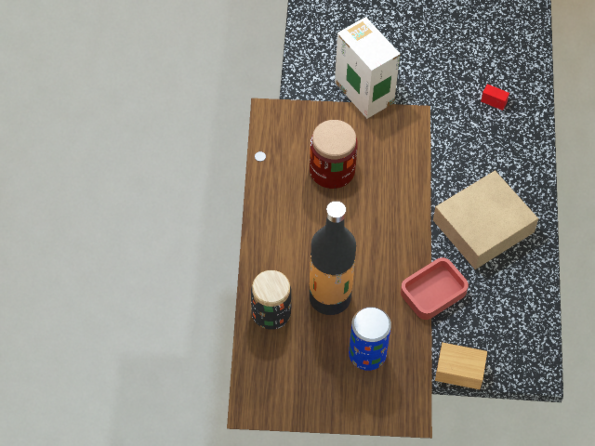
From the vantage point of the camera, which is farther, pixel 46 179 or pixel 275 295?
pixel 46 179

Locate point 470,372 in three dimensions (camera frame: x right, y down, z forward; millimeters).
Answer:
(297, 255, 2433)

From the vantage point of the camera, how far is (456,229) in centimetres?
256.4

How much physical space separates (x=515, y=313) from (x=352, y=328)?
1.096 ft

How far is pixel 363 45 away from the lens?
8.651 ft

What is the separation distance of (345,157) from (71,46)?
5.277ft

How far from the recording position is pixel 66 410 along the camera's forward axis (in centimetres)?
341.3

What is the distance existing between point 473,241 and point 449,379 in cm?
26.4

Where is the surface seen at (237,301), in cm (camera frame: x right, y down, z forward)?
(-10.7, 14.0, 253.7)

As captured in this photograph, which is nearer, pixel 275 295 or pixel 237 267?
pixel 275 295

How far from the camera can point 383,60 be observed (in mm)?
2619

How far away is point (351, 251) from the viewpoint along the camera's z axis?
2370mm

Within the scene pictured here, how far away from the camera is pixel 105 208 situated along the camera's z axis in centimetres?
370.3

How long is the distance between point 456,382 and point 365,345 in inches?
7.39

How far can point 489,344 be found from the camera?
2.503m

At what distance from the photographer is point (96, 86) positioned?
3.901 meters

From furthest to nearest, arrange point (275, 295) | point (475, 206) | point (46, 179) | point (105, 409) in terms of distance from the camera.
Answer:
point (46, 179)
point (105, 409)
point (475, 206)
point (275, 295)
